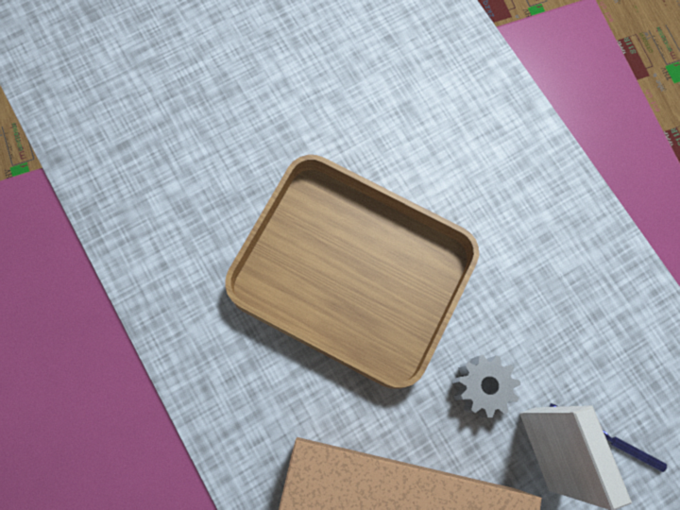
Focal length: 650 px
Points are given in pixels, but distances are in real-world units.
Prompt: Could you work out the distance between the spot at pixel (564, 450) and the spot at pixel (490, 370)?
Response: About 6 cm

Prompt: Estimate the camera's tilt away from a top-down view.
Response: About 14 degrees

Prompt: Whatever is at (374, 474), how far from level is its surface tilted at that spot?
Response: About 0 degrees

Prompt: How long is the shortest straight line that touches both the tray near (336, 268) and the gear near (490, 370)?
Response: About 2 cm

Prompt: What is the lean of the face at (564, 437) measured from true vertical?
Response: About 0 degrees

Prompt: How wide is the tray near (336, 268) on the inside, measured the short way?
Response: About 9 cm

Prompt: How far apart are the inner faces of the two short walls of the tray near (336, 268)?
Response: About 11 cm

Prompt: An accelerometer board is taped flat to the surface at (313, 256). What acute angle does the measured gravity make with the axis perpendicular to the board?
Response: About 0 degrees

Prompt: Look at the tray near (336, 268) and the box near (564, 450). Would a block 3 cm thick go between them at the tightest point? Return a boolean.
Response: True

